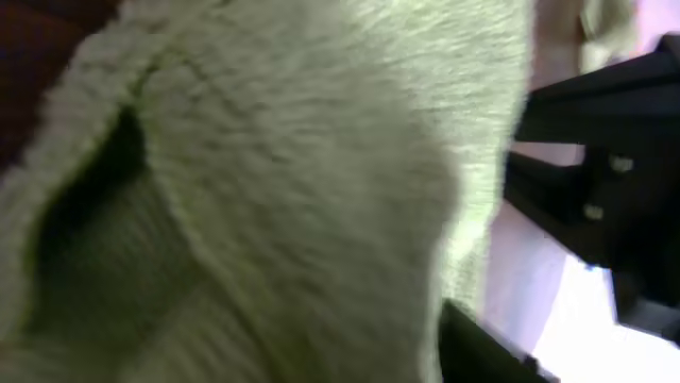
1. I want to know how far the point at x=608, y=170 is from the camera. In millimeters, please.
120 millimeters
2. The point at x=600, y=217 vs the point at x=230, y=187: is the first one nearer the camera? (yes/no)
no
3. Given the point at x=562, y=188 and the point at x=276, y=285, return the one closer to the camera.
the point at x=276, y=285
